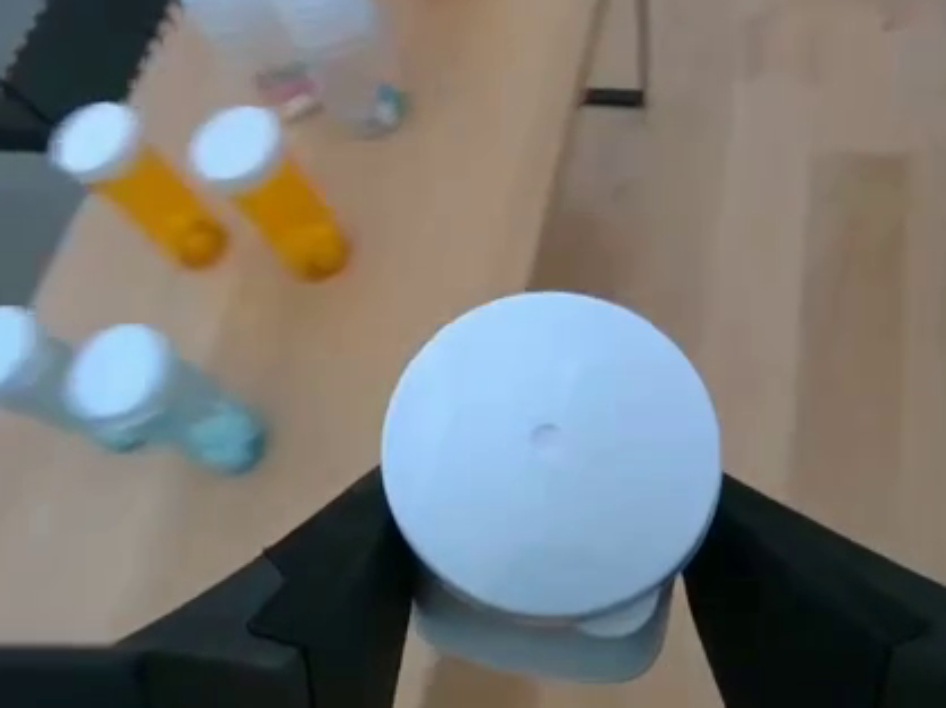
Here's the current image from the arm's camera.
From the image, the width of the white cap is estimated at 3.8 cm.
